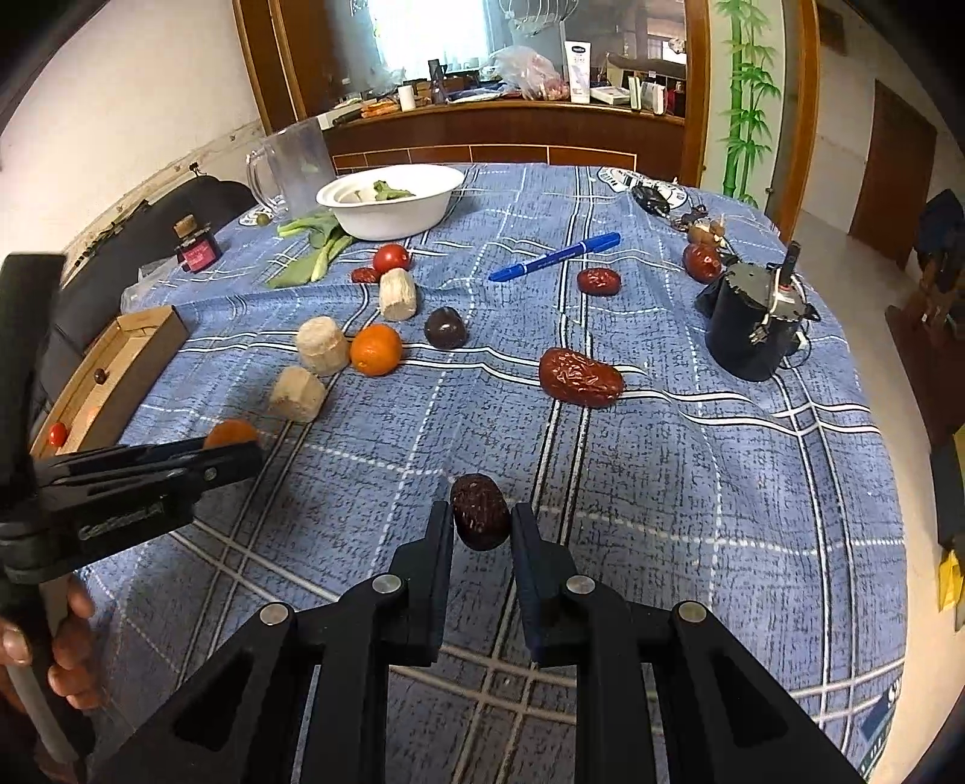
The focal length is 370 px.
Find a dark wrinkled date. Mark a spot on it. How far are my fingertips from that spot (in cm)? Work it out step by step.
Where the fingertips would meet: pixel (480, 517), depth ≈ 12.9 cm
Dark wrinkled date: pixel (480, 511), depth ≈ 11.8 cm
Forward = object depth - fingertip depth = 11.8 - 12.9 = -1.1 cm
Right of the fingertips ≈ 0.0 cm
Down from the fingertips ≈ -0.5 cm
Straight-line distance = √(forward² + right² + down²) = √((-1.1)² + 0.0² + (-0.5)²) = 1.2 cm
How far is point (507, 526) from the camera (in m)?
0.12
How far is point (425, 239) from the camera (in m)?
0.33
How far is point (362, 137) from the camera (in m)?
0.85
